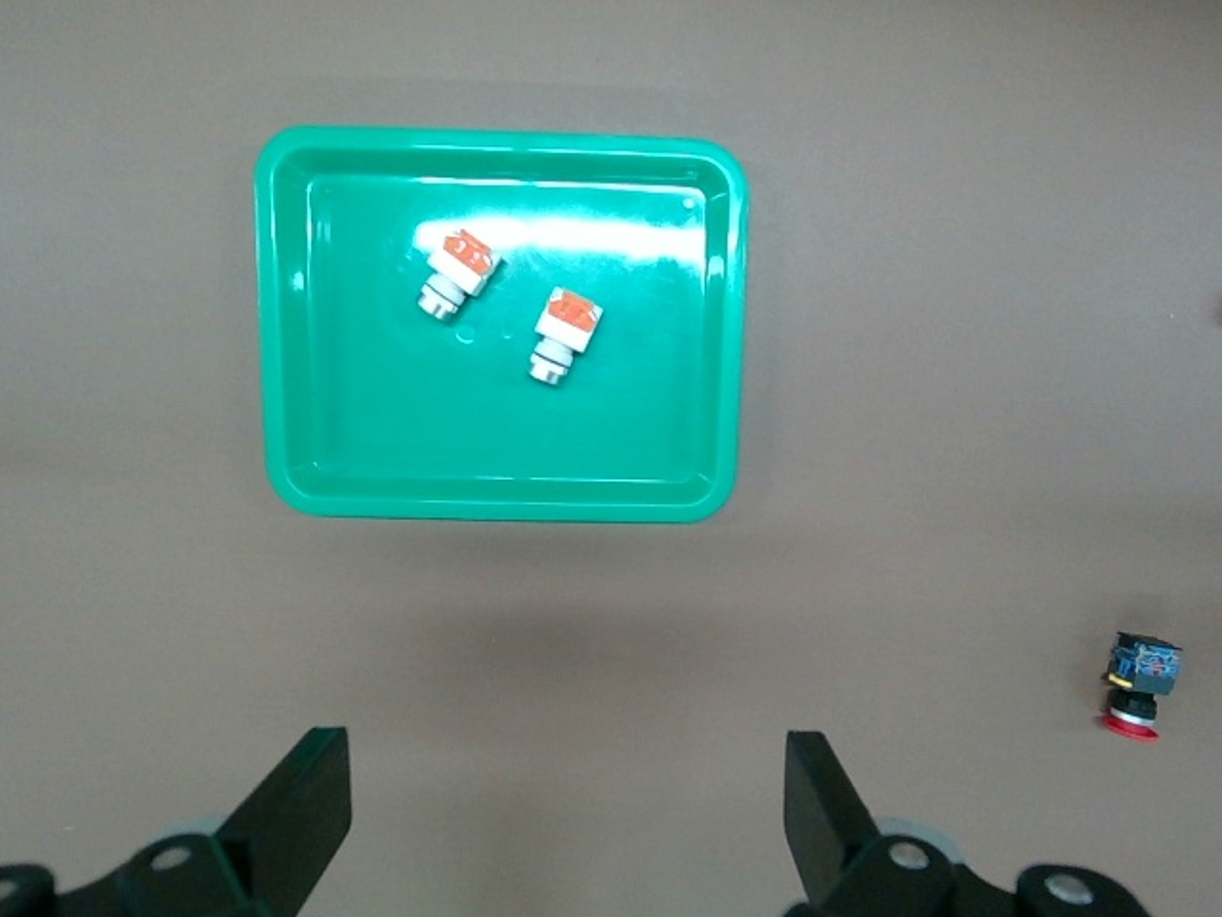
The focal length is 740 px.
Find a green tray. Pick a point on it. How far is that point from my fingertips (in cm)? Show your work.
Where the fingertips would meet: at (570, 746), depth: about 16.4 cm
Green tray: at (327, 383), depth: about 54.3 cm
Ahead = object depth - fingertip depth = 54.3 - 16.4 = 37.9 cm
Right of the fingertips: about -20.3 cm
Down from the fingertips: about -12.4 cm
Straight-line distance = sqrt(ahead^2 + right^2 + down^2) = sqrt(37.9^2 + (-20.3)^2 + (-12.4)^2) = 44.7 cm
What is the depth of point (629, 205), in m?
0.528
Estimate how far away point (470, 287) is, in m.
0.519
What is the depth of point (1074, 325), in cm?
55.5
